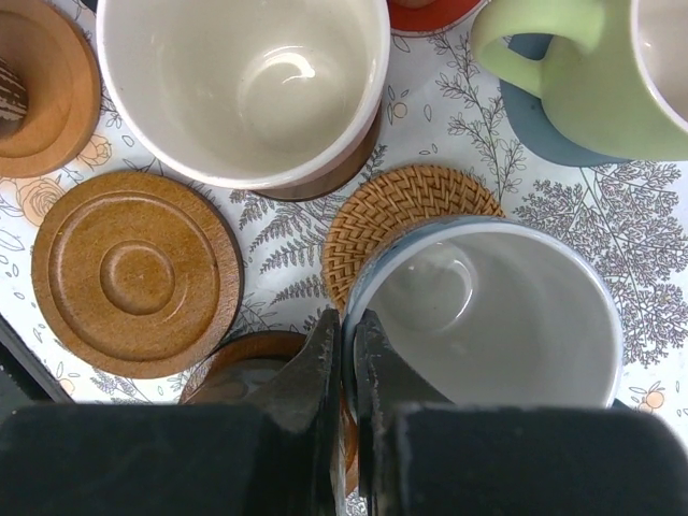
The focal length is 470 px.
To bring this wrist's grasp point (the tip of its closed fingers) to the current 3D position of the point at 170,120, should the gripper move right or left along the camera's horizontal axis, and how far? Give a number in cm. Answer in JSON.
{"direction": "left", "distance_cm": 5.8}

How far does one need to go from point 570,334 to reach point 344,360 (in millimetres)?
86

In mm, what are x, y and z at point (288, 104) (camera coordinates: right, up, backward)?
(-27, 75, -229)

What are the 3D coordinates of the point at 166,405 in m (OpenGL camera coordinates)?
(-0.013, -0.011, -0.034)

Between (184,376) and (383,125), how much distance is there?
174 millimetres

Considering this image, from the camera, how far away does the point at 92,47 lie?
0.772 ft

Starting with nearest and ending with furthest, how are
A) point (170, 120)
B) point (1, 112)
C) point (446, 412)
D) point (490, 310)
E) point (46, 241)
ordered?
point (446, 412)
point (170, 120)
point (490, 310)
point (1, 112)
point (46, 241)

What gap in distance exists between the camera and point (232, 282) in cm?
24.0

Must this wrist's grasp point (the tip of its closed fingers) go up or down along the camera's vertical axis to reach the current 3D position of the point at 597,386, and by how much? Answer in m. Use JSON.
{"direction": "down", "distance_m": 0.018}

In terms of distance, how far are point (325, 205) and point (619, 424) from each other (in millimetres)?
216

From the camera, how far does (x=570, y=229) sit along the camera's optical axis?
24.1 centimetres

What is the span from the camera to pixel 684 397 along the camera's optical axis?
9.91 inches

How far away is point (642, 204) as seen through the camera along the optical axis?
237mm

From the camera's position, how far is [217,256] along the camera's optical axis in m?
0.238

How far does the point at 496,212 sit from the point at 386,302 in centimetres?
8.2

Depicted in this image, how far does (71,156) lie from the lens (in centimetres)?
23.9

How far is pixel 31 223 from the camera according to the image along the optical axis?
0.823 ft

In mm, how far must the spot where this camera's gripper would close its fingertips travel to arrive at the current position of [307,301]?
105

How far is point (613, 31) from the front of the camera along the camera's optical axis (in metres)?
0.138

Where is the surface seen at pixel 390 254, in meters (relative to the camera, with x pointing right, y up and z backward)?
(0.013, 0.001, -0.129)

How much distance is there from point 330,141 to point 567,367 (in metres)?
0.145

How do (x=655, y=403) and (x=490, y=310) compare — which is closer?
(x=490, y=310)

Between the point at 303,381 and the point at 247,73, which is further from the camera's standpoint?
the point at 247,73

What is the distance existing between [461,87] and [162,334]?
20.1 cm

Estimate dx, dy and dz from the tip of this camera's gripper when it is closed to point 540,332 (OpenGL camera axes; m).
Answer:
(0.065, -0.006, -0.009)

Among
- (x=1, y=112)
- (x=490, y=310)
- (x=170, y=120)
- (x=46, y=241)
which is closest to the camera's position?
(x=170, y=120)

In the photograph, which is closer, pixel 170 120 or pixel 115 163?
pixel 170 120
